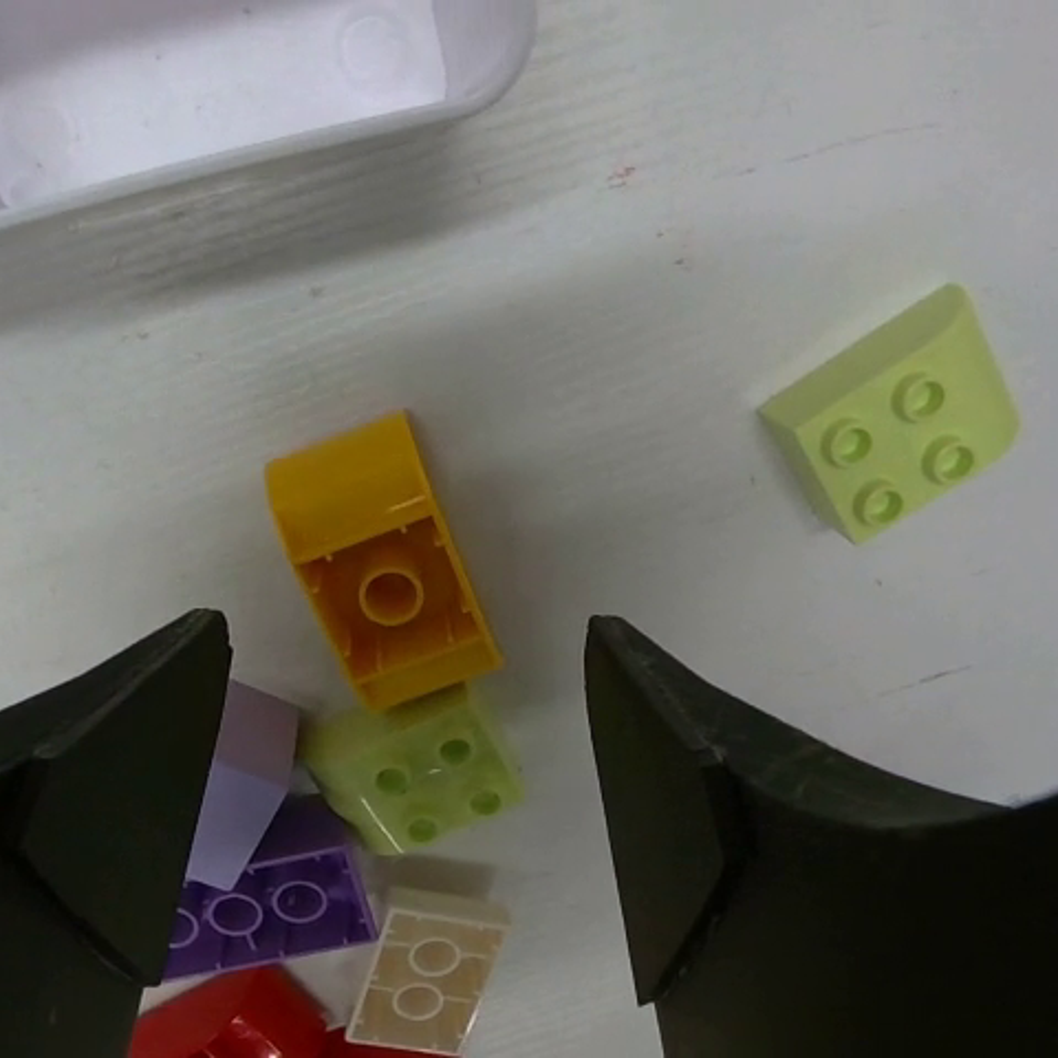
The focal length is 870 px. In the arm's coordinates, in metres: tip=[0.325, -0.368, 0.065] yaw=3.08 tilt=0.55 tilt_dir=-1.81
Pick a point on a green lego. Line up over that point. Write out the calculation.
Green lego: at (898, 419)
Going straight down, the gripper lands at: (392, 573)
Offset right in the image ~ 0.103 m
Offset up in the image ~ 0.030 m
Image right, in the arm's axes = (cos(yaw), sin(yaw)) = (cos(3.08), sin(3.08)) = (-0.998, 0.062)
Image up, in the arm's axes = (-sin(yaw), cos(yaw)) = (-0.062, -0.998)
Move = offset right * image right + offset up * image up = 0.103 * (-0.998, 0.062) + 0.030 * (-0.062, -0.998) = (-0.105, -0.024) m
New position = tip + move = (0.325, -0.368) + (-0.105, -0.024) = (0.220, -0.392) m
Length of the move = sqrt((-0.105)**2 + (-0.024)**2) = 0.108 m
Lined up before the move (within 0.02 m)? 0.108 >= 0.02, so no
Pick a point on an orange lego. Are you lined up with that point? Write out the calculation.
Orange lego: at (364, 530)
Going straight down, the gripper lands at: (392, 573)
Offset right in the image ~ -0.006 m
Offset up in the image ~ 0.010 m
Image right, in the arm's axes = (cos(yaw), sin(yaw)) = (cos(3.08), sin(3.08)) = (-0.998, 0.062)
Image up, in the arm's axes = (-sin(yaw), cos(yaw)) = (-0.062, -0.998)
Move = offset right * image right + offset up * image up = -0.006 * (-0.998, 0.062) + 0.010 * (-0.062, -0.998) = (0.005, -0.010) m
New position = tip + move = (0.325, -0.368) + (0.005, -0.010) = (0.330, -0.378) m
Length of the move = sqrt(0.005**2 + (-0.010)**2) = 0.011 m
Lined up (within 0.02 m)? 0.011 < 0.02, so yes
